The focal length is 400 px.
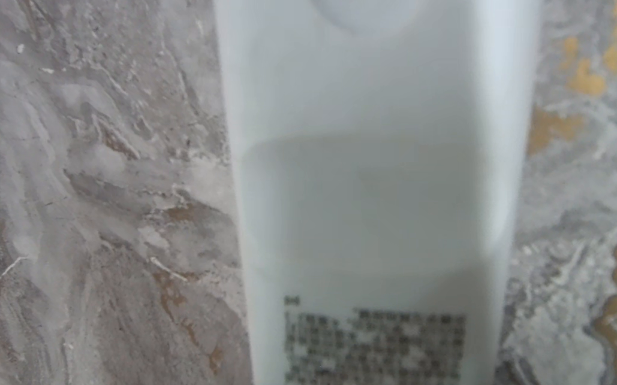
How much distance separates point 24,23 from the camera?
0.13m

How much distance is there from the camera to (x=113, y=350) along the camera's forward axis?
6.70 inches

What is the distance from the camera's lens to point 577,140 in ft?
0.21

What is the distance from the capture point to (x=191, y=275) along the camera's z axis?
13.0 cm

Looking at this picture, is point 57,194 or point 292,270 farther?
point 57,194

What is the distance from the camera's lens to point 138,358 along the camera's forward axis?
16.3cm

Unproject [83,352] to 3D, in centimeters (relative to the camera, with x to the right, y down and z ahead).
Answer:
(-9.0, 6.2, 18.3)

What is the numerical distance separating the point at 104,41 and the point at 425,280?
0.10 m

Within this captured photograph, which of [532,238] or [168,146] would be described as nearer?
[532,238]

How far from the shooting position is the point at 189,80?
0.10 m

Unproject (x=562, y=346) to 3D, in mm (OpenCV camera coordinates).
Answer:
(53, 30, 77)

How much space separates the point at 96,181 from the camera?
0.14 meters

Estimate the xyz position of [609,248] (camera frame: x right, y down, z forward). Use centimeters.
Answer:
(5.5, 1.0, 6.7)

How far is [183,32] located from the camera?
3.98 inches

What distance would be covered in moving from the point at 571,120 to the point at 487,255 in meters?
0.03

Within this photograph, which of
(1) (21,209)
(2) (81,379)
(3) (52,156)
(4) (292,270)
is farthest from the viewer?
(2) (81,379)

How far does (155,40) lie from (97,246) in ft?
0.25

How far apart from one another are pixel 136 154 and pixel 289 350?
0.07 metres

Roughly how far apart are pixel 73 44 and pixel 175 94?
37mm

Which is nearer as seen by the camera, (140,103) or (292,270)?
(292,270)

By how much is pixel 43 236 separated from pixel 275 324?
0.419 ft

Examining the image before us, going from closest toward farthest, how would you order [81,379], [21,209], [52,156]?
[52,156] → [21,209] → [81,379]

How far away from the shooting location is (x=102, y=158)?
13.3cm
